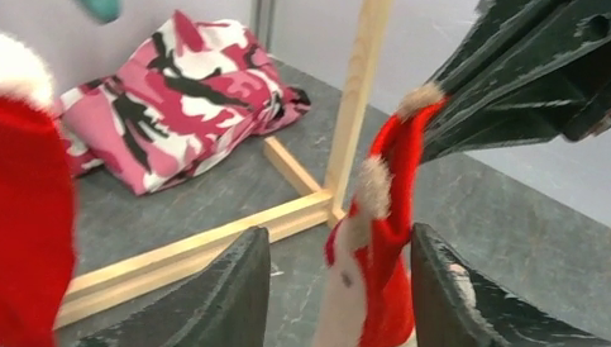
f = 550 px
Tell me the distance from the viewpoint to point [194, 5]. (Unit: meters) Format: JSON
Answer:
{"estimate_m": 0.800}
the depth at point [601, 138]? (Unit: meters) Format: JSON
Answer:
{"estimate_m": 0.680}
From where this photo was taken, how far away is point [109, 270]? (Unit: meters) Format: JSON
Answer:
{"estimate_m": 0.485}
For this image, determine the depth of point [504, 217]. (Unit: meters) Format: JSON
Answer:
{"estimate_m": 0.669}
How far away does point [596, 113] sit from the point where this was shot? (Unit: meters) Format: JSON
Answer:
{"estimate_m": 0.206}
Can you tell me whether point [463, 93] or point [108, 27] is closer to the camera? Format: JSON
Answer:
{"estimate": "point [463, 93]"}
